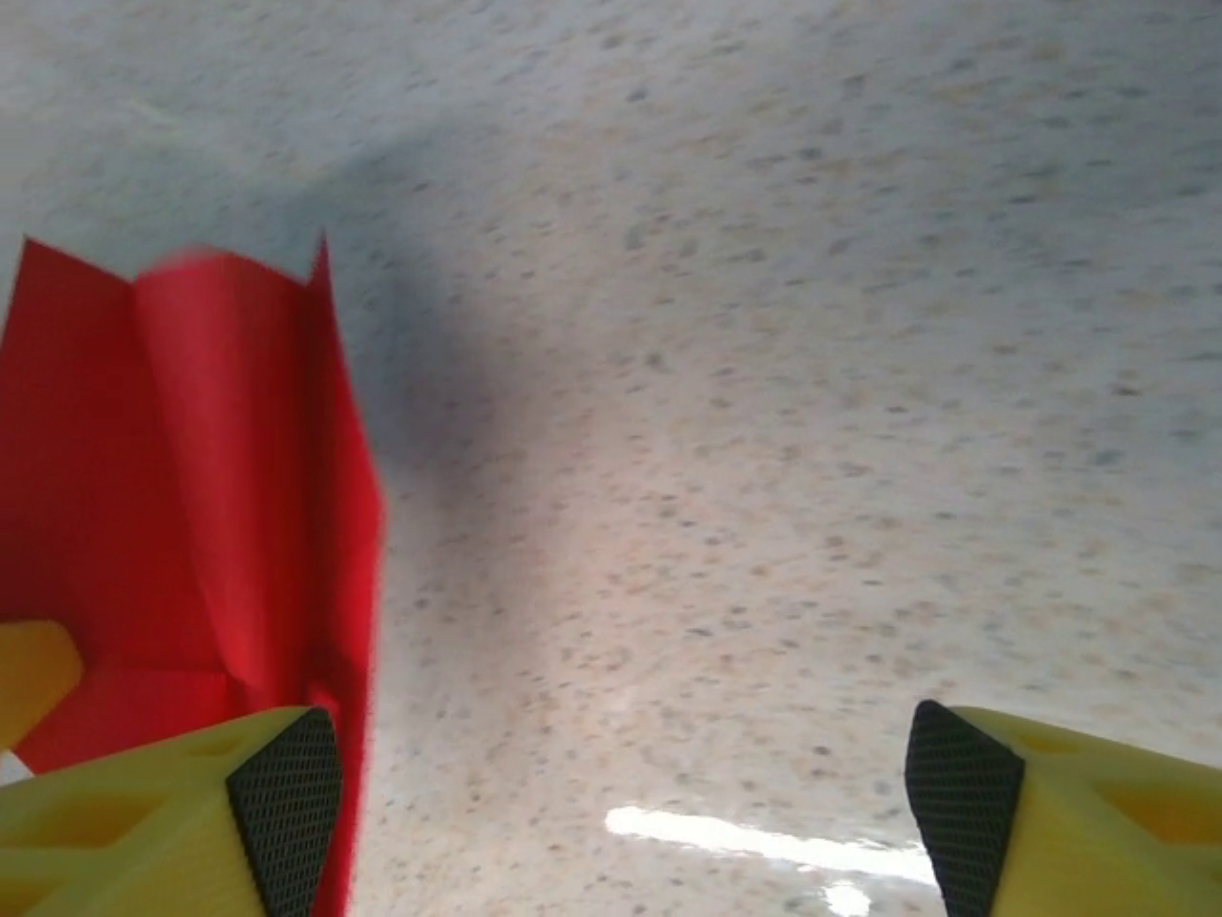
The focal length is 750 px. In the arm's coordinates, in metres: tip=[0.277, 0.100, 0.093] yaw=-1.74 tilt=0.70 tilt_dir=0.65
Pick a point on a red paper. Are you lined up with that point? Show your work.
Red paper: at (193, 511)
Where the gripper would land if it went straight down: (826, 617)
Error right in the picture ≈ -0.134 m
Error up in the picture ≈ 0.025 m
Picture right, in the arm's axes = (cos(yaw), sin(yaw)) = (cos(-1.74), sin(-1.74)) = (-0.168, -0.986)
Picture up, in the arm's axes = (-sin(yaw), cos(yaw)) = (0.986, -0.168)
Move = error right · picture right + error up · picture up = -0.134 · (-0.168, -0.986) + 0.025 · (0.986, -0.168) = (0.047, 0.128) m
New position = tip + move = (0.277, 0.100) + (0.047, 0.128) = (0.324, 0.228) m
Length of the move = √(0.047² + 0.128²) = 0.136 m
Lined up (within 0.02 m)? 0.136 ≥ 0.02, so no
